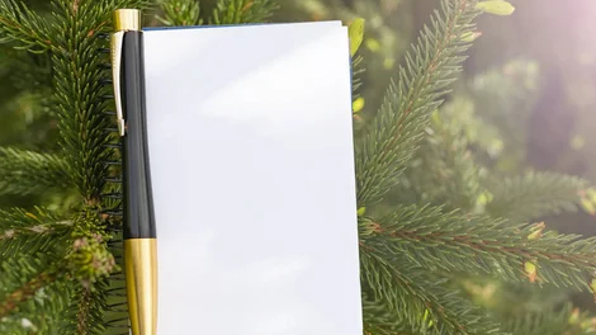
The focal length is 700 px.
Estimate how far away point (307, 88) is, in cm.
26.8
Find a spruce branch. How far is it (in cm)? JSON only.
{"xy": [516, 249], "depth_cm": 27.2}
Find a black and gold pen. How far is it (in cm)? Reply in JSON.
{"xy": [136, 184], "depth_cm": 25.2}
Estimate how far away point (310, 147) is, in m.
0.27
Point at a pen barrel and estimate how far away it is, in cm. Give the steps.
Pixel: (136, 144)
Endpoints: (131, 32), (138, 237)
Apparent size = √((138 − 131)² + (237 − 32)²) = 205 px
True size ≈ 7.5 cm
Distance = focal length × true size / apparent size = 700 × 7.5 / 205 = 25.6 cm
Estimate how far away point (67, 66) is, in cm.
25.6
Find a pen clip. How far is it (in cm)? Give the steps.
Pixel: (117, 78)
Endpoints: (116, 32), (121, 136)
Apparent size = √((121 − 116)² + (136 − 32)²) = 104 px
True size ≈ 3.8 cm
Distance = focal length × true size / apparent size = 700 × 3.8 / 104 = 25.6 cm
